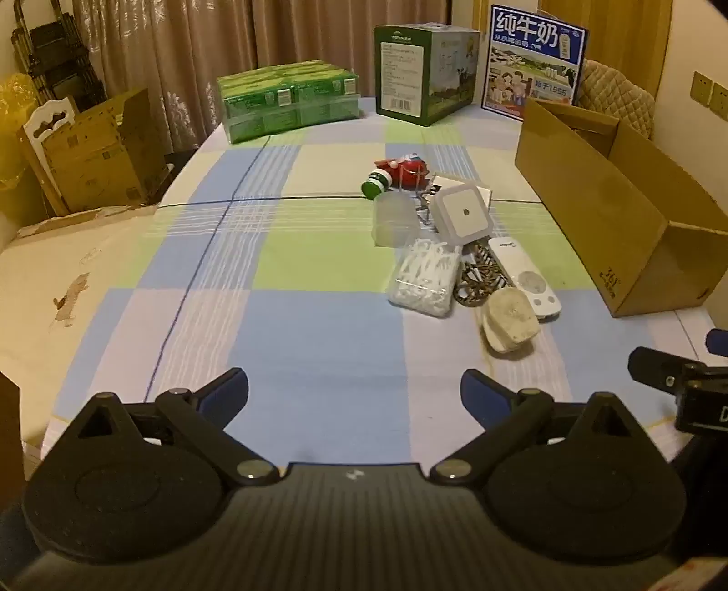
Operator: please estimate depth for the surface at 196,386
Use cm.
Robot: 25.5 centimetres
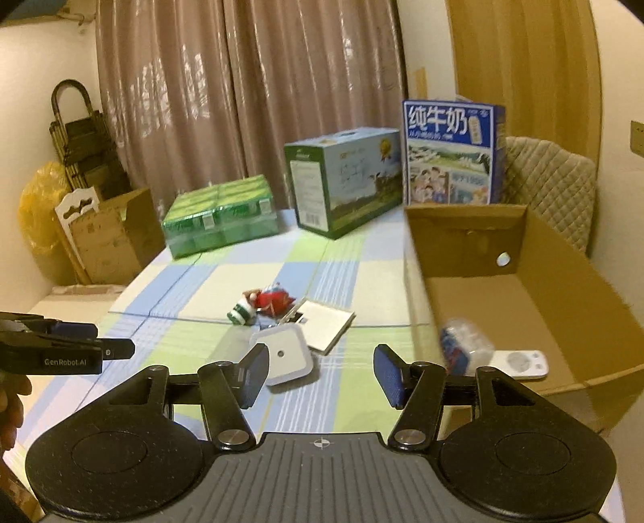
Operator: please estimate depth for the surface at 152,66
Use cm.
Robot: 122.9 centimetres
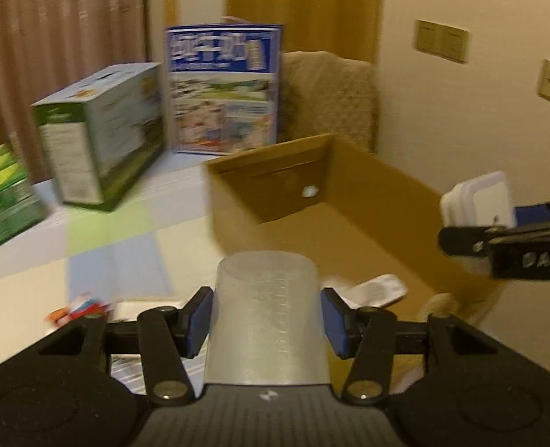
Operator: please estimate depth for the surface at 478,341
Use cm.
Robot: 7.5 centimetres
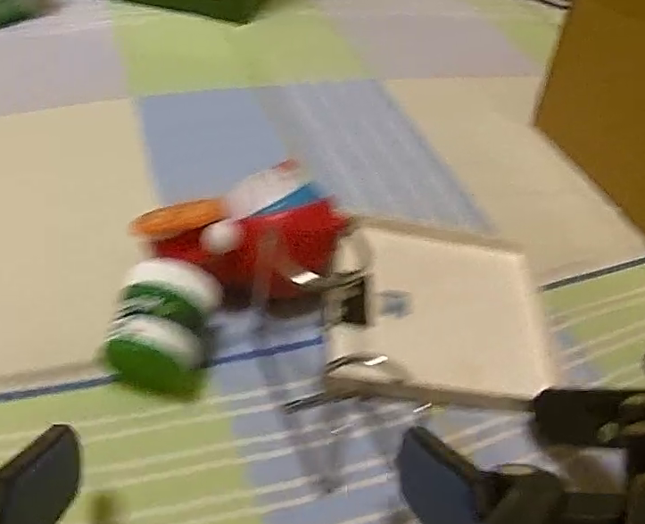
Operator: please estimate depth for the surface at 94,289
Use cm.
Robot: 23.4 centimetres
